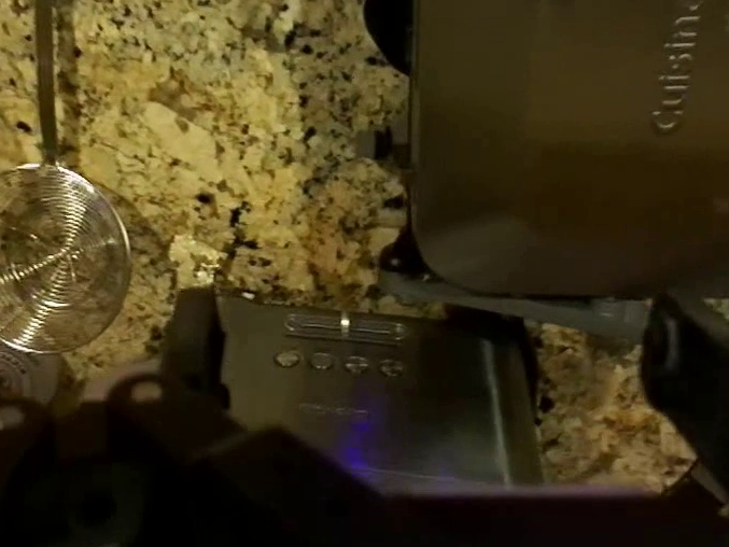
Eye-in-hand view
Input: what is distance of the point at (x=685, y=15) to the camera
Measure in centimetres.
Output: approximately 37 cm
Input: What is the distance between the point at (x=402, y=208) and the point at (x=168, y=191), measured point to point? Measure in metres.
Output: approximately 0.17 m
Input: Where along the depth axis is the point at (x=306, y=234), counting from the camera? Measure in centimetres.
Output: approximately 59 cm
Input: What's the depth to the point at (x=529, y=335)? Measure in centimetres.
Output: approximately 61 cm
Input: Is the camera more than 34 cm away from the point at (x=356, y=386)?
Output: yes
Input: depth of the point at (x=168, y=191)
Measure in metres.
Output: approximately 0.58 m
